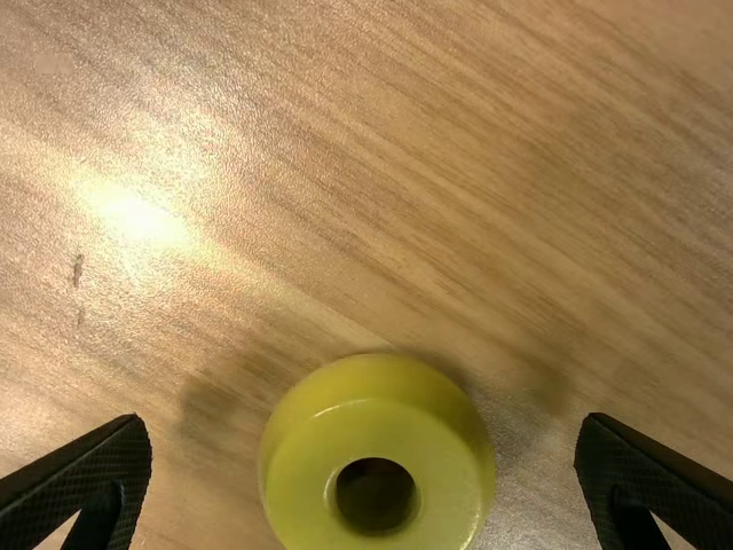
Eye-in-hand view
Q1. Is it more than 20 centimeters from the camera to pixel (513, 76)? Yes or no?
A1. No

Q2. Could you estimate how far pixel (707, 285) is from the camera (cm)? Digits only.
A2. 9.3

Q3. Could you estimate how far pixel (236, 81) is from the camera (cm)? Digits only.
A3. 9.0

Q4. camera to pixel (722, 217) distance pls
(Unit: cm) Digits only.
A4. 9.0

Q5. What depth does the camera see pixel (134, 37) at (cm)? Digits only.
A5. 8.9

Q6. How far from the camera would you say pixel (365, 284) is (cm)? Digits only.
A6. 9.7

